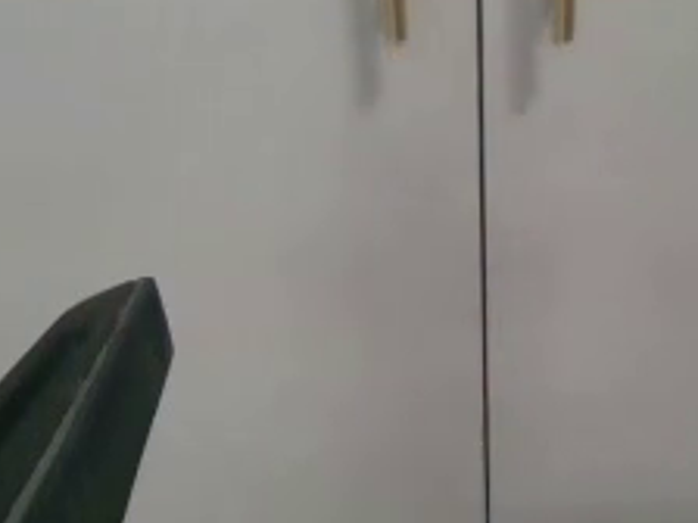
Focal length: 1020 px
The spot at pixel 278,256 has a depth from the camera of 58.5cm.
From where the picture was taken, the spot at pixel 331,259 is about 58.3cm away.
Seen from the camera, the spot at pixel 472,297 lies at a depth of 58.6cm.
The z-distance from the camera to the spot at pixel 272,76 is 52.6cm.
